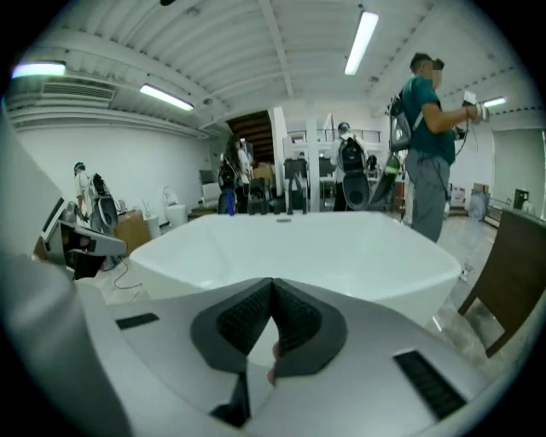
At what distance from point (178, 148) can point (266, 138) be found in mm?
2737

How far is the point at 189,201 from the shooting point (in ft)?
12.024

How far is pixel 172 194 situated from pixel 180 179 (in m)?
0.613

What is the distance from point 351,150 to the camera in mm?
1259

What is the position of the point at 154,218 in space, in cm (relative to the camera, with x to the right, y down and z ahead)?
(-235.5, 3.7, 205.5)

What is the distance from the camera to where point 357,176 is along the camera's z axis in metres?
1.290

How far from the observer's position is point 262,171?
3034 millimetres

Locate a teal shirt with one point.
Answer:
(426, 129)

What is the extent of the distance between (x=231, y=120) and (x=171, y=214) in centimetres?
309.3

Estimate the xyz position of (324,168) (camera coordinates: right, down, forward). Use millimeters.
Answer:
(1220, -1137, 2799)

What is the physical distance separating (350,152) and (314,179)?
5.038 feet

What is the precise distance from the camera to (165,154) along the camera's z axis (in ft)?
8.670

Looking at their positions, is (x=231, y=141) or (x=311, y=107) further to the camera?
(x=311, y=107)

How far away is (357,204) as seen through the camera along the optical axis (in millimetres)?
1332

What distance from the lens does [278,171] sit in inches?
128.90

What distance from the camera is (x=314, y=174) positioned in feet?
9.090
